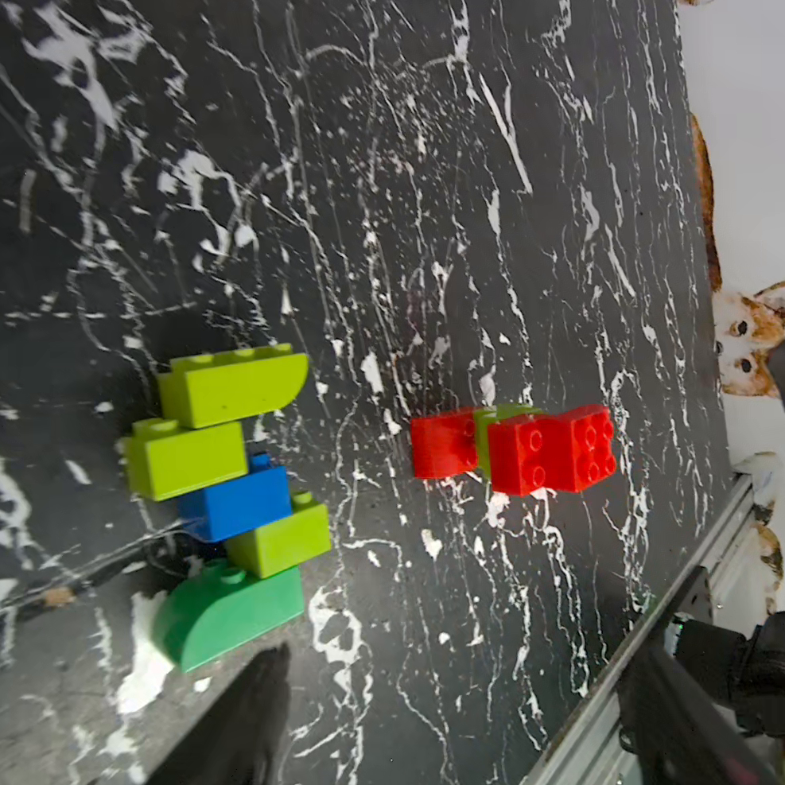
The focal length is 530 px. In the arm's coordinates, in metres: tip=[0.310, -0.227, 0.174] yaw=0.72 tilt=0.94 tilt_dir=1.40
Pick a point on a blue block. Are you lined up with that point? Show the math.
Blue block: pixel (234, 500)
Spot straight below the gripper: (159, 538)
Gap right in the picture ≈ 0.015 m
Gap up in the picture ≈ 0.015 m
Picture right, in the arm's axes = (cos(yaw), sin(yaw)) = (cos(0.72), sin(0.72)) = (0.752, 0.659)
Picture up, in the arm's axes = (-sin(yaw), cos(yaw)) = (-0.659, 0.752)
Move = gap right × picture right + gap up × picture up = 0.015 × (0.752, 0.659) + 0.015 × (-0.659, 0.752) = (0.001, 0.021) m
Goal = tip + move = (0.310, -0.227) + (0.001, 0.021) = (0.311, -0.206) m
Distance to move = √(0.001² + 0.021²) = 0.021 m
Lined up (within 0.02 m)? 0.021 ≥ 0.02, so no
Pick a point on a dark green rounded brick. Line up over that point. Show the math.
Dark green rounded brick: pixel (230, 612)
Spot straight below the gripper: (159, 538)
Gap right in the picture ≈ 0.014 m
Gap up in the picture ≈ -0.022 m
Picture right, in the arm's axes = (cos(yaw), sin(yaw)) = (cos(0.72), sin(0.72)) = (0.752, 0.659)
Picture up, in the arm's axes = (-sin(yaw), cos(yaw)) = (-0.659, 0.752)
Move = gap right × picture right + gap up × picture up = 0.014 × (0.752, 0.659) + (-0.022) × (-0.659, 0.752) = (0.025, -0.007) m
Goal = tip + move = (0.310, -0.227) + (0.025, -0.007) = (0.335, -0.234) m
Distance to move = √(0.025² + (-0.007)²) = 0.026 m
Lined up already (within 0.02 m)? 0.026 ≥ 0.02, so no
